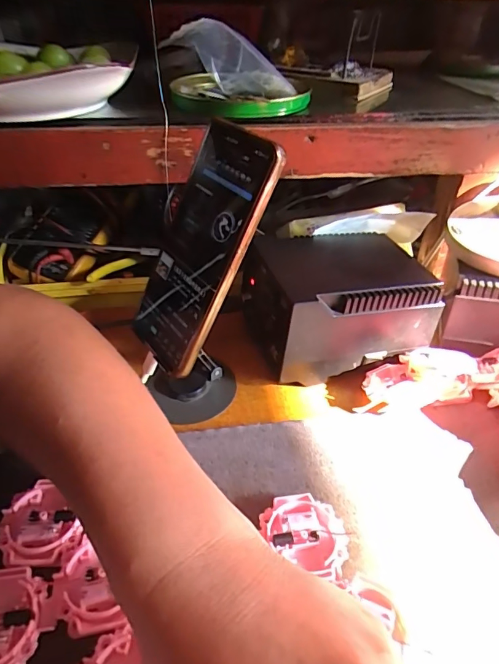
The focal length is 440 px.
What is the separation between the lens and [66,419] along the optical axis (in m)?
0.21

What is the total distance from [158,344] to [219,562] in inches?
7.09

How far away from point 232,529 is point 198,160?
236 mm

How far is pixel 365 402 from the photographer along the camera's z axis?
14.45 inches

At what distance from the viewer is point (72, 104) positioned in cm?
35.2

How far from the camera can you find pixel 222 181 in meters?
0.28

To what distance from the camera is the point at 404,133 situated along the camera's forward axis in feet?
1.34

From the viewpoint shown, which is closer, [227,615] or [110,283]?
[227,615]

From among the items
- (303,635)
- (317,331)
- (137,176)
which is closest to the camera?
(303,635)

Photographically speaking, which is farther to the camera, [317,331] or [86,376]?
[317,331]

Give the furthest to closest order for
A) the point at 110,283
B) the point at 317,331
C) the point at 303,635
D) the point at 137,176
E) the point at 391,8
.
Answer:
1. the point at 391,8
2. the point at 110,283
3. the point at 137,176
4. the point at 317,331
5. the point at 303,635

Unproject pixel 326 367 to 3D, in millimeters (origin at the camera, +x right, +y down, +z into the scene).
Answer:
(64, 30, 371)

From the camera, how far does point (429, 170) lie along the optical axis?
43.8 centimetres

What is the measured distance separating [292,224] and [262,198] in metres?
0.21

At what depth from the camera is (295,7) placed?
2.194ft

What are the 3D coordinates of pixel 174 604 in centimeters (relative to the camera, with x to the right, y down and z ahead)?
(-2.7, 9.7, 15.8)

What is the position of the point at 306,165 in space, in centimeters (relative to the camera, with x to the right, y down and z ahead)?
(5.2, -15.2, 40.4)

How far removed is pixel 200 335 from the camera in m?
0.30

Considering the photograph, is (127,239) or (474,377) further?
(127,239)

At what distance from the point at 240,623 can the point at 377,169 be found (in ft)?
1.30

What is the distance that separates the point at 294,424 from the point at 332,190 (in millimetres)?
428

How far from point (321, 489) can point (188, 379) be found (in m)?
0.14

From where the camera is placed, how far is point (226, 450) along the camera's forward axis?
0.32 meters
